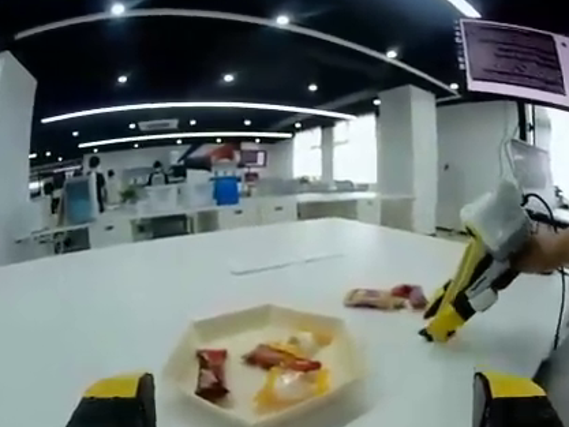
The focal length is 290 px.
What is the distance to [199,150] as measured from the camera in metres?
5.718

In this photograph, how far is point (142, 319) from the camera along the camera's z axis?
0.413m

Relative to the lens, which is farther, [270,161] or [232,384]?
[270,161]

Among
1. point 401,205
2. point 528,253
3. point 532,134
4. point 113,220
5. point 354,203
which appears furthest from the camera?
point 401,205

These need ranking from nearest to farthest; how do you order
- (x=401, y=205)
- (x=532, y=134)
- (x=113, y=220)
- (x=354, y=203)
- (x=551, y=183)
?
(x=551, y=183) → (x=532, y=134) → (x=113, y=220) → (x=354, y=203) → (x=401, y=205)

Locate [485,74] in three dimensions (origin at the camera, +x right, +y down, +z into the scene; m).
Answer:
(0.661, -0.511, 0.732)

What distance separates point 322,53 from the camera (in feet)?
11.383

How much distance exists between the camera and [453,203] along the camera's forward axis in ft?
14.303

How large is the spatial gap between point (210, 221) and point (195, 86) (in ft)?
9.079

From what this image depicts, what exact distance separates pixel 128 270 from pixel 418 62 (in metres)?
4.165

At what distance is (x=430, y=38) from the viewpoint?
2690 mm

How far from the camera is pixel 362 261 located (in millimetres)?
699

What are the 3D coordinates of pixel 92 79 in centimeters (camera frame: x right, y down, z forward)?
(-283.4, -204.0, 320.3)

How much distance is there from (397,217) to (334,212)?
4.098ft

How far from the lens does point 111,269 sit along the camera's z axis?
0.709 metres

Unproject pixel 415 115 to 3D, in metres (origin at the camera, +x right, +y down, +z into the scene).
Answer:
(1.895, -1.523, 3.826)

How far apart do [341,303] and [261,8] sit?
2993mm

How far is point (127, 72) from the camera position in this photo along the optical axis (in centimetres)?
335.6

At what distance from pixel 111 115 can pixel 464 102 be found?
6582 millimetres

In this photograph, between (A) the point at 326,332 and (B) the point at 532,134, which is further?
(B) the point at 532,134

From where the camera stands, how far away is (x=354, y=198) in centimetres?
319.1

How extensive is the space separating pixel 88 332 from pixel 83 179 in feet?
7.039

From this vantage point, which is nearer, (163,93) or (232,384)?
(232,384)
